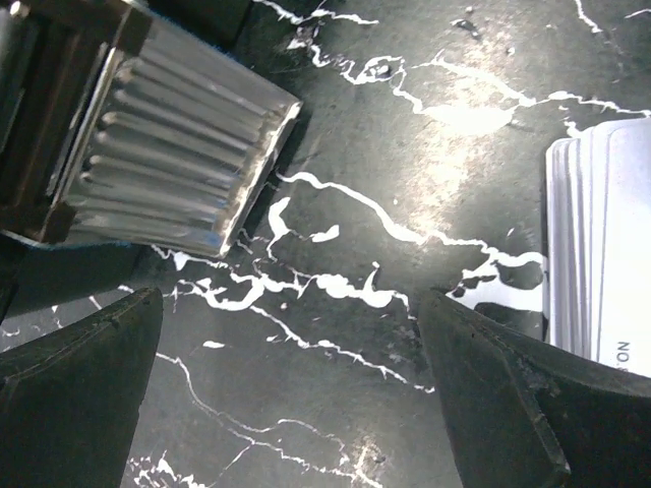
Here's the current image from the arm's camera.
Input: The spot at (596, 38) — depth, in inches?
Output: 5.4 in.
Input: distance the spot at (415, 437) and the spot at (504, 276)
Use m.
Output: 0.067 m.
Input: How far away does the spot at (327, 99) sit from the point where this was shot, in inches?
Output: 6.5 in.
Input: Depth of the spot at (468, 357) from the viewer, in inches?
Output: 4.4 in.
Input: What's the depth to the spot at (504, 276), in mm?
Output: 150 mm.
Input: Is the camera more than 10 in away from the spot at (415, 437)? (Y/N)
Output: N.
